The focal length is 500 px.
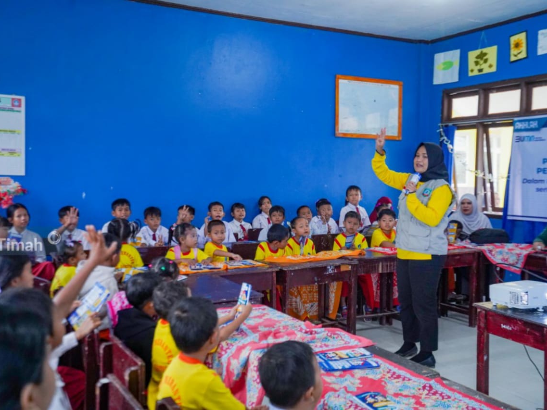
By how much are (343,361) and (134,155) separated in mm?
4298

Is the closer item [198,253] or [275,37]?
[198,253]

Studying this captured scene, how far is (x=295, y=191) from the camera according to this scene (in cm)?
649

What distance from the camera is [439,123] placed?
696 cm

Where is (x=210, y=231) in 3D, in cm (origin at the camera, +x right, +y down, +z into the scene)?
(-54, 23, 432)

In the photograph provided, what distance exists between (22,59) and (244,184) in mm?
2733

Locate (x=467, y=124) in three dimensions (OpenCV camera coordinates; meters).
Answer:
(2.53, -1.05, 6.60)

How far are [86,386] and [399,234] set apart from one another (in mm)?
2215

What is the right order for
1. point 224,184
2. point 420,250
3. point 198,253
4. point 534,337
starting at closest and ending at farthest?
point 534,337 < point 420,250 < point 198,253 < point 224,184

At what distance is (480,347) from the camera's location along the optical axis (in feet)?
8.72

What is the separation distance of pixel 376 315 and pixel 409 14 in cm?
361

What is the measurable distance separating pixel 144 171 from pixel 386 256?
2.82 m

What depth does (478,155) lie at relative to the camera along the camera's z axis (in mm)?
6489

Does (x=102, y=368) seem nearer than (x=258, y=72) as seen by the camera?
Yes

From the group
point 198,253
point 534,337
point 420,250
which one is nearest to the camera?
point 534,337

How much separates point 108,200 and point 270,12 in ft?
9.41

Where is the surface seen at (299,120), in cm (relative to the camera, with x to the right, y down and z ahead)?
(34, -109, 650)

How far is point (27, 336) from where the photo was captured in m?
0.86

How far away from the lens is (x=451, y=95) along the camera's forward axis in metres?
6.87

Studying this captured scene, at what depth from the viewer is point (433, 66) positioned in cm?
714

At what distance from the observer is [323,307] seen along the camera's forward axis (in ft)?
14.9

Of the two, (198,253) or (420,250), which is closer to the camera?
(420,250)

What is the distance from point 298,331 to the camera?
6.73ft
